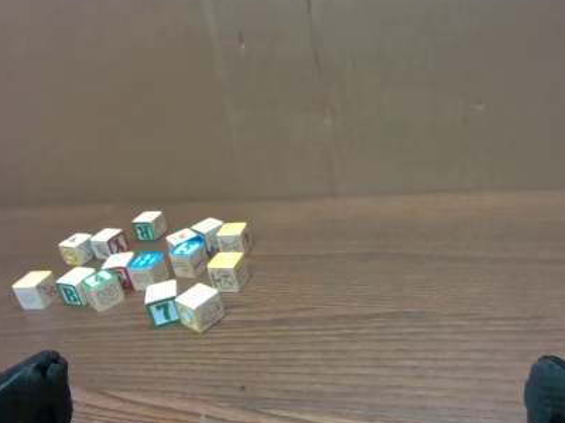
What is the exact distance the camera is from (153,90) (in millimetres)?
692

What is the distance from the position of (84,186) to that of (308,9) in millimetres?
524

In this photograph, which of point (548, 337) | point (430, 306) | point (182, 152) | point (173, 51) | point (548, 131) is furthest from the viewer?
point (182, 152)

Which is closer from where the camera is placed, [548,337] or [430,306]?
[548,337]

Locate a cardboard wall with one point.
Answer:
(425, 71)

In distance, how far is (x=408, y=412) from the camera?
30.2 cm

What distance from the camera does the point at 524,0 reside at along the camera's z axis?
18.77 inches

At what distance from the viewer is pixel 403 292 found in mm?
421

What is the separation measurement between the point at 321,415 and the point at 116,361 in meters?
0.197

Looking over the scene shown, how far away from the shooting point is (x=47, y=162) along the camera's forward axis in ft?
2.796

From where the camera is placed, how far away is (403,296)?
41.5cm

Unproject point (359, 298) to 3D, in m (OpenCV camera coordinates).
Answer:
(0.072, 0.081, 0.425)

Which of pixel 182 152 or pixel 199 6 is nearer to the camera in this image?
pixel 199 6

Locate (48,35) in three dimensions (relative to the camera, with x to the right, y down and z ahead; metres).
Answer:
(-0.359, -0.271, 0.721)

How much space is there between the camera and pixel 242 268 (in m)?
0.481

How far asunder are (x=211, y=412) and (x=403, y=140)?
1.330 ft

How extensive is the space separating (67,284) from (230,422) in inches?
10.61

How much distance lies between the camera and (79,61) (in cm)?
71.8
